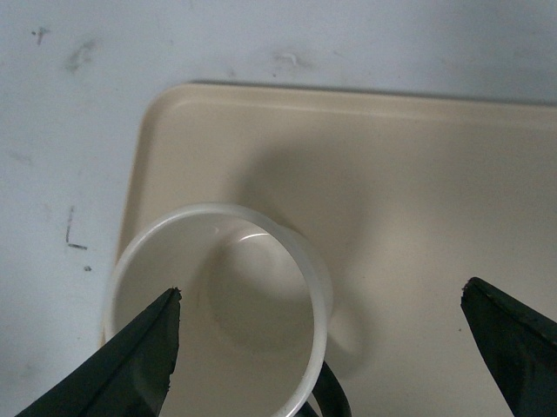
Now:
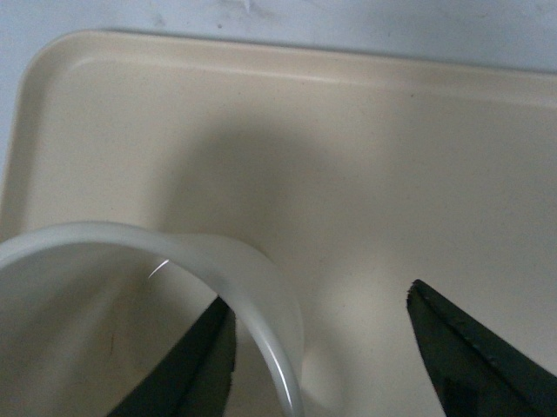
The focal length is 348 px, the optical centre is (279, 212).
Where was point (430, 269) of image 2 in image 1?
[429, 251]
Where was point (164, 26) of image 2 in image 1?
[236, 77]
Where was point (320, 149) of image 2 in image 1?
[346, 162]
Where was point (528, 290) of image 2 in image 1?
[508, 268]
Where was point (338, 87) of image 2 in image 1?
[360, 117]
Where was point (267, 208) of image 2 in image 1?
[307, 205]
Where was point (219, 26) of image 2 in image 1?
[274, 75]
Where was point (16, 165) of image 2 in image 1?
[136, 175]
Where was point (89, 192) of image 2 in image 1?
[183, 194]
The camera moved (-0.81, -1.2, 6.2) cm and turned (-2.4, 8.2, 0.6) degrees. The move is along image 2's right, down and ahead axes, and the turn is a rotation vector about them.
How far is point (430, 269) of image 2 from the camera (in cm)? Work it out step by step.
Match in image 1: (429, 251)
Lens distortion: small
Without the rotation = (429, 251) rotated by (2.4, -8.2, -0.6) degrees = (373, 234)
Disparity in x = 373 − 430 = -57 px
Pixels from centre = 373 − 279 = 94 px
Depth = (focal length × move right − pixels from centre × move ahead) ÷ disparity = (348 × (-0.81) − 94 × 6.2) ÷ (-57) = (-281.88 − 582.8) ÷ (-57) = -864.68 ÷ (-57) = 15.2 cm
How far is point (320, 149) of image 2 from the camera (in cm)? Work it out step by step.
Match in image 1: (346, 162)
Lens distortion: small
Without the rotation = (346, 162) rotated by (2.4, -8.2, -0.6) degrees = (295, 148)
Disparity in x = 295 − 320 = -25 px
Pixels from centre = 295 − 279 = 16 px
Depth = (focal length × move right − pixels from centre × move ahead) ÷ disparity = (348 × (-0.81) − 16 × 6.2) ÷ (-25) = (-281.88 − 99.2) ÷ (-25) = -381.08 ÷ (-25) = 15.2 cm
